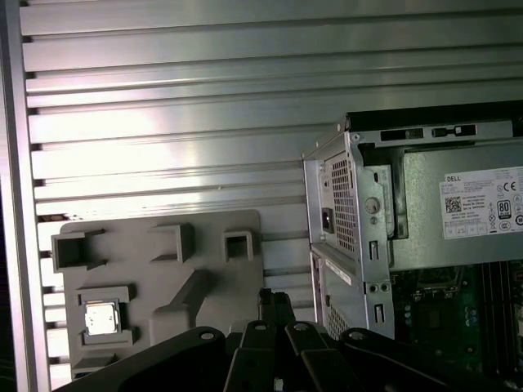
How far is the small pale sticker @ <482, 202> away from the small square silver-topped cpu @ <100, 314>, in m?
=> Around 0.36 m, point to point.
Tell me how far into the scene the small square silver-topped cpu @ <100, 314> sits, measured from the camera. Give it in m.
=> Roughly 0.34 m.
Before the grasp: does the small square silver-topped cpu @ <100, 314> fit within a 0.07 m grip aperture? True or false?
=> True
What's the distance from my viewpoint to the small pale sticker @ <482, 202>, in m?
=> Depth: 0.21 m.
